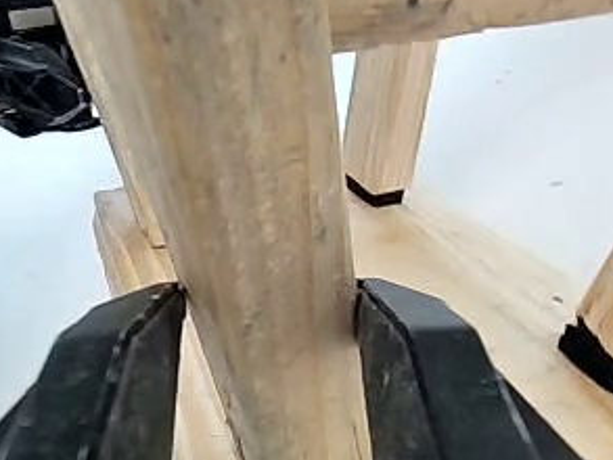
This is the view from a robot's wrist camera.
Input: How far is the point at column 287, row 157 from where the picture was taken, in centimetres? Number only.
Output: 8.2
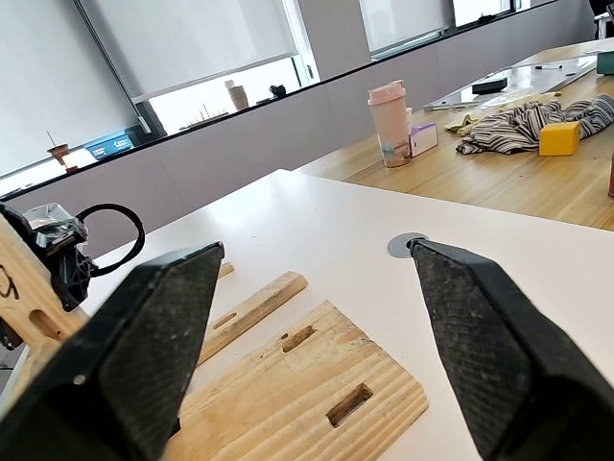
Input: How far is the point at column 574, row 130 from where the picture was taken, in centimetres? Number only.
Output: 45.8
